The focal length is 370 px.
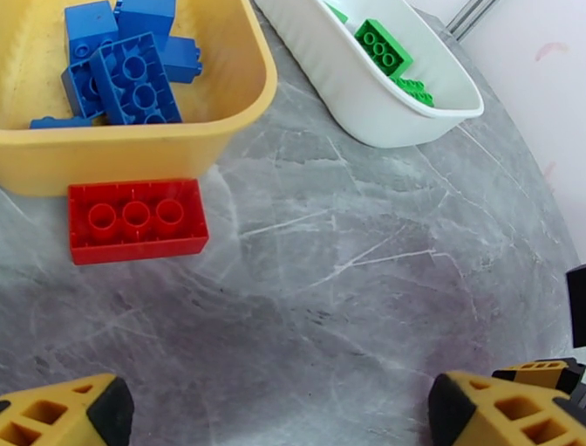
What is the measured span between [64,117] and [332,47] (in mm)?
185

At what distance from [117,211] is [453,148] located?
324 millimetres

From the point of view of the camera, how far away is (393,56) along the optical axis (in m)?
0.330

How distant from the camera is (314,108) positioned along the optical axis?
0.271 metres

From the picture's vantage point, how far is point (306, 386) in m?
0.175

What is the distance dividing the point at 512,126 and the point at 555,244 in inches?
8.32

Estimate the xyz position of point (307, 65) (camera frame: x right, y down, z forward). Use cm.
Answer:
(1.2, -12.5, 27.3)

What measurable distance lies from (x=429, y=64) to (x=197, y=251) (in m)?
0.302

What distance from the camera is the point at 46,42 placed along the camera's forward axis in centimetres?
18.3

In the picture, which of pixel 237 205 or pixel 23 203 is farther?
pixel 237 205

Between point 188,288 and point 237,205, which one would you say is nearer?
point 188,288

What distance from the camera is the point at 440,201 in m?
0.296

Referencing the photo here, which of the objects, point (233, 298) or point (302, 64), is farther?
point (302, 64)

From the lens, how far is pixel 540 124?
20.67 inches

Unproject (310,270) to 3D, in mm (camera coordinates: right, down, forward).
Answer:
(10, 26, 206)

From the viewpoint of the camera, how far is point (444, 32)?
1.831ft

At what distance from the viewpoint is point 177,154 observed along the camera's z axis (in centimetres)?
14.8

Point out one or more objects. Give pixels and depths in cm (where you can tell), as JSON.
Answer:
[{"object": "loose red lego", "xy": [135, 222], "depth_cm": 15.4}, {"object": "yellow tray", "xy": [231, 117]}, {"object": "white tray", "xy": [328, 65], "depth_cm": 25.1}]
